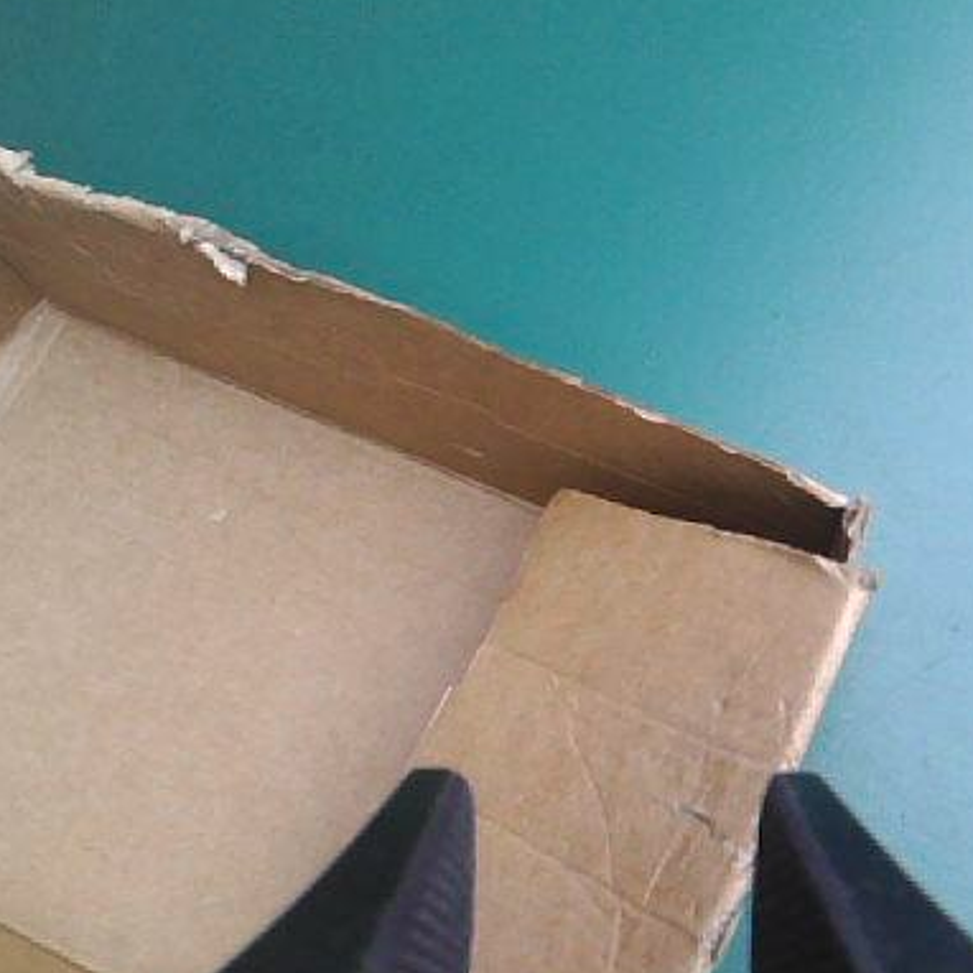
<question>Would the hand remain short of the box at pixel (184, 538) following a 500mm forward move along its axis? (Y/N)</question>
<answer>N.</answer>
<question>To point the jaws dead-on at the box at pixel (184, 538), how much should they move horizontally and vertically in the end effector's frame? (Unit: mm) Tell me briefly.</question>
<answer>It's 125mm to the left and 62mm down.</answer>
